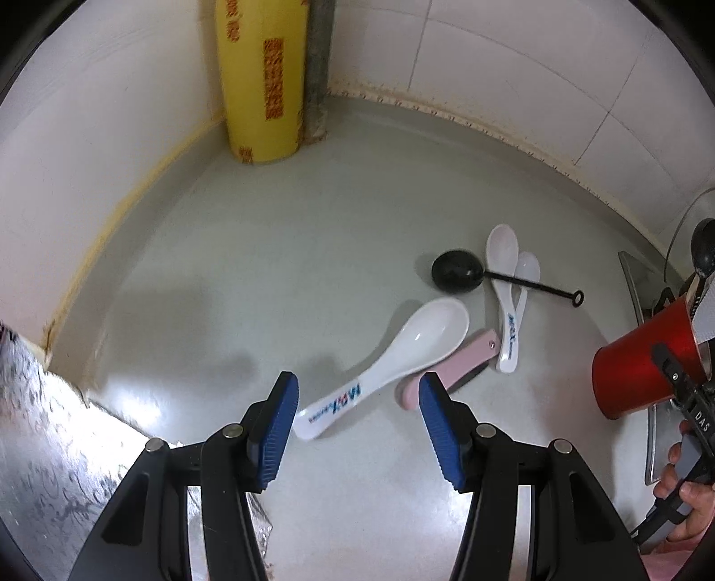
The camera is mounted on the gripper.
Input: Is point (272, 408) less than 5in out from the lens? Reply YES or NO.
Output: YES.
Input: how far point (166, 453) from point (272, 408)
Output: Roughly 1.6in.
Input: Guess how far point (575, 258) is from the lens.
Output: Roughly 11.3in.
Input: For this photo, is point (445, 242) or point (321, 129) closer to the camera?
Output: Point (445, 242).
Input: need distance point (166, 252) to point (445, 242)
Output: Roughly 10.7in.
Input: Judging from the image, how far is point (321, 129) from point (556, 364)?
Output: Roughly 15.3in.
